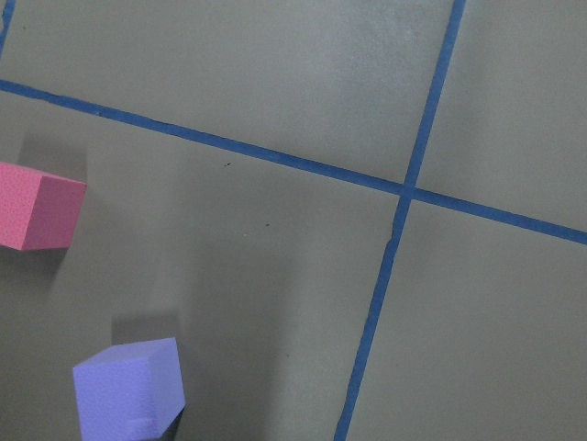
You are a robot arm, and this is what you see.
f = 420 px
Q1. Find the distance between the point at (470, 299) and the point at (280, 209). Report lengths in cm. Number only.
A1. 17.9

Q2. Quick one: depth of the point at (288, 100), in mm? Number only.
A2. 374

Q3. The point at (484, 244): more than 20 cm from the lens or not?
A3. yes

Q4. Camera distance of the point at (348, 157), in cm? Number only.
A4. 36.9

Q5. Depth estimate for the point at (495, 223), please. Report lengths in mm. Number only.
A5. 359

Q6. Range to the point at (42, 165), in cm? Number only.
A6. 38.7

